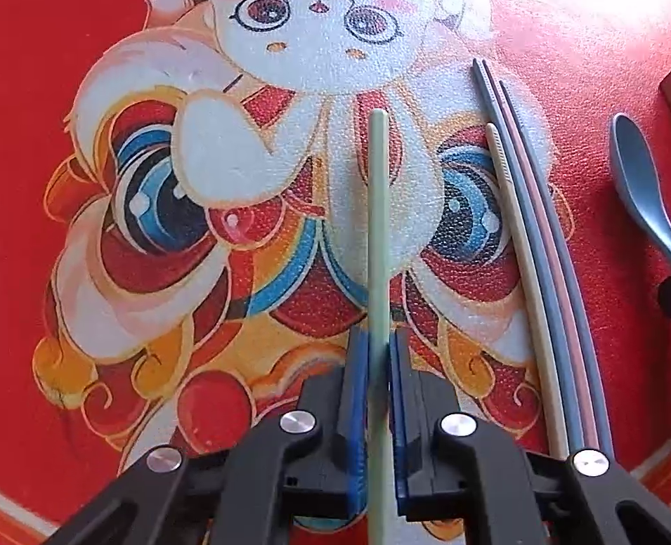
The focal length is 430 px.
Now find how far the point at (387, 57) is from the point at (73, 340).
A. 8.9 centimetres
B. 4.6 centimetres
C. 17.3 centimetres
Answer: C
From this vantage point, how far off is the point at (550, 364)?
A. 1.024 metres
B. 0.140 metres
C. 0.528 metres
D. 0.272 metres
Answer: B
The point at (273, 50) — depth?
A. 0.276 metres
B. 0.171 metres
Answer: B
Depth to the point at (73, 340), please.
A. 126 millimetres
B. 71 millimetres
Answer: A
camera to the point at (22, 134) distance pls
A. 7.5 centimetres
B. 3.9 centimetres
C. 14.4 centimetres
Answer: C
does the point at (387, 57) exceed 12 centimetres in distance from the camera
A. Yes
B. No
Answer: A
